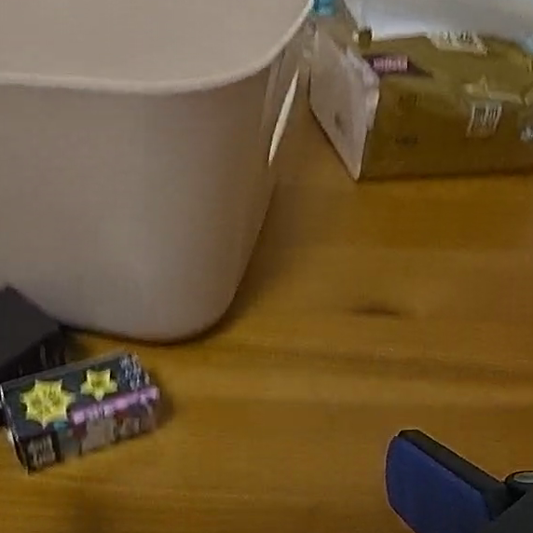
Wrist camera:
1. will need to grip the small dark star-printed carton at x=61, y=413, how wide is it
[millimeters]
Around 30 mm, I'd say.
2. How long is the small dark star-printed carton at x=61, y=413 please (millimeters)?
Around 50 mm, longest side.
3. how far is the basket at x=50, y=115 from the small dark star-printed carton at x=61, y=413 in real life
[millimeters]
Best guess: 95 mm.
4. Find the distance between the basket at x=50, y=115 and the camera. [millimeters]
It's 197 mm away.
